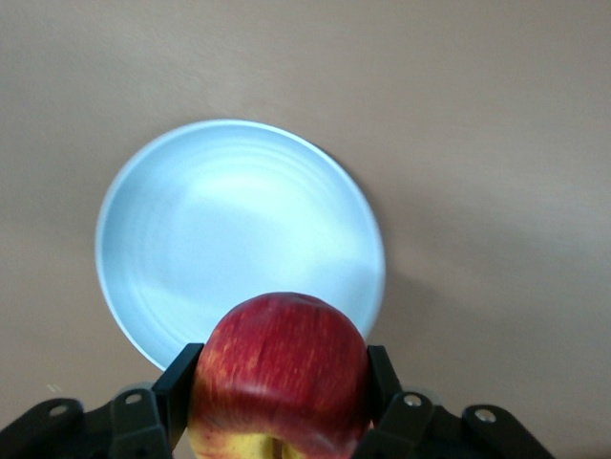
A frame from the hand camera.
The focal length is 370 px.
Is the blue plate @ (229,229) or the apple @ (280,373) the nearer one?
the apple

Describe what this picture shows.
A black gripper holds a red apple with a yellow patch in front of a round, light blue plate on a plain beige surface.

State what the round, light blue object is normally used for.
Serving or holding food.

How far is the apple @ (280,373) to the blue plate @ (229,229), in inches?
6.6 inches

